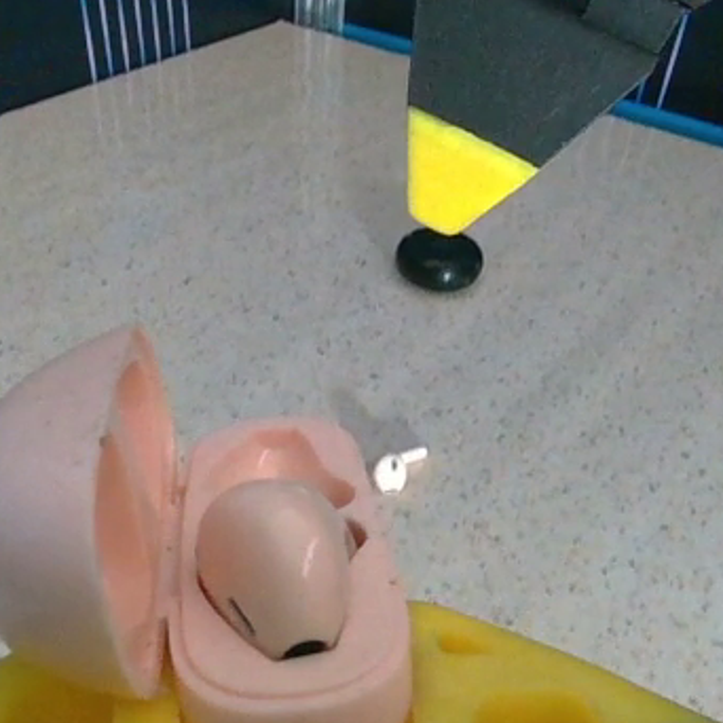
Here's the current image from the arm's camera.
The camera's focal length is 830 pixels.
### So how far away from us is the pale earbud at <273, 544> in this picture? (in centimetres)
6.5 cm.

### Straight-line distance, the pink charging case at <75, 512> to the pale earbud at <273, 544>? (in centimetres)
1.6 cm.

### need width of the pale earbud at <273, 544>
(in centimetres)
1.3 cm.

